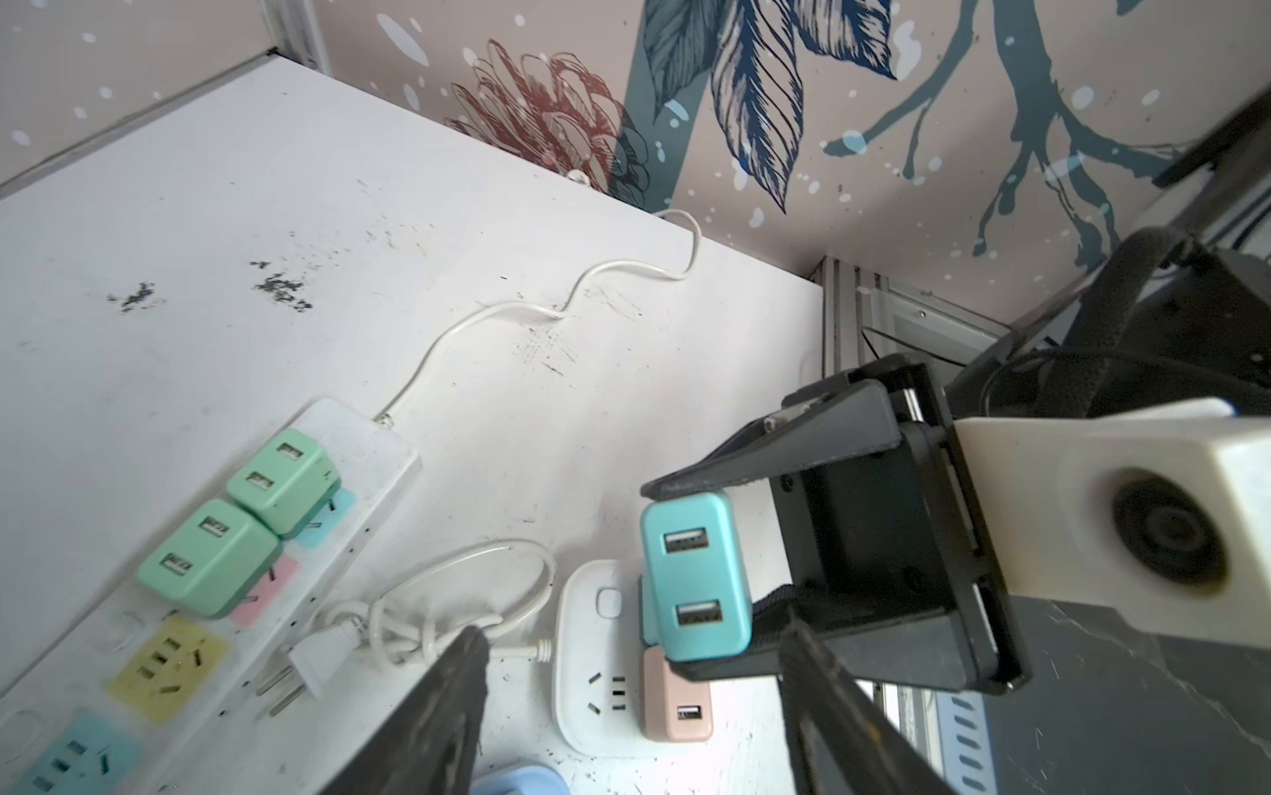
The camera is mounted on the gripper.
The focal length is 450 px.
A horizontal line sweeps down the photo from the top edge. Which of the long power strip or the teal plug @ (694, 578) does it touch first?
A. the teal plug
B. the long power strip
B

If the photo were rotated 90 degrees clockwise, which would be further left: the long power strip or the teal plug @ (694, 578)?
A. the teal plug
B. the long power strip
A

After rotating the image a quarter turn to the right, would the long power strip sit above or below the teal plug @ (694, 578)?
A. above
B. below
A

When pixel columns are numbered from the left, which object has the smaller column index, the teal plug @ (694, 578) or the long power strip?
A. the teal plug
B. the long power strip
B

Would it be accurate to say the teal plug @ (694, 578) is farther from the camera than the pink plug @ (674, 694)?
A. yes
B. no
B

